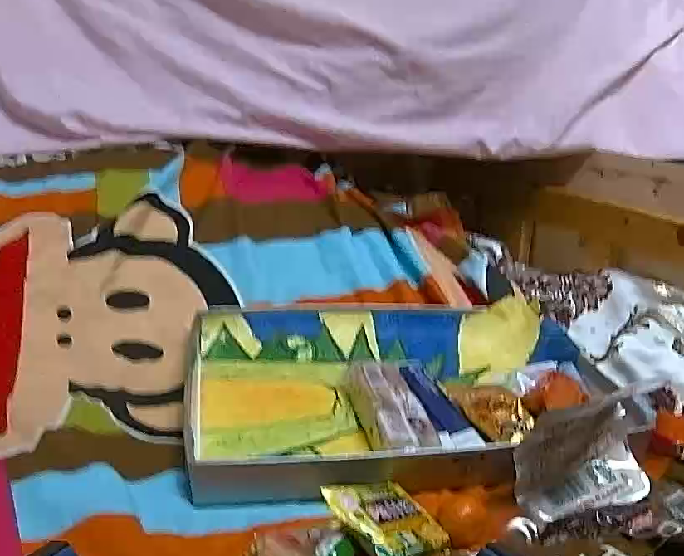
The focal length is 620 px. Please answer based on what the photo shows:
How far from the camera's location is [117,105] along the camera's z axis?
2.491ft

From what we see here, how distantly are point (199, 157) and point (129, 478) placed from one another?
470 millimetres

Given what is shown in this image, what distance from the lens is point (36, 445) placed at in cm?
37.7

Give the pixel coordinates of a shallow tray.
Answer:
(340,479)

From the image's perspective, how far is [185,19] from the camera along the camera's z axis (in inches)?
31.32

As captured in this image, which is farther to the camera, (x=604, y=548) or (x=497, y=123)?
(x=497, y=123)

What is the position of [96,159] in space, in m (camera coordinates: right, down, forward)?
(-0.299, -0.157, 0.718)

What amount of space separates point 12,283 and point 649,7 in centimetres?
96.7

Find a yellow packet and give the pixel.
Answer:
[386,516]

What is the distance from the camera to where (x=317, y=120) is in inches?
31.41

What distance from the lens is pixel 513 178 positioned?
37.42 inches

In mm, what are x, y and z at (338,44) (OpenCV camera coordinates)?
(1, -318, 793)

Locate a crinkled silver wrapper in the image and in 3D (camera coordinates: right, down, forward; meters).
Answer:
(577, 466), at (0.167, 0.124, 0.392)

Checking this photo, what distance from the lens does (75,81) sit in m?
0.764

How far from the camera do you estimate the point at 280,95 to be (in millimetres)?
796

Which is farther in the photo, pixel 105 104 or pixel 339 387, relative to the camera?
pixel 105 104

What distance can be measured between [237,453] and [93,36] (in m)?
0.665

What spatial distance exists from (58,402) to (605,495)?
415mm

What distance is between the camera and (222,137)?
0.779 m

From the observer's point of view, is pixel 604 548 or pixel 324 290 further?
pixel 324 290
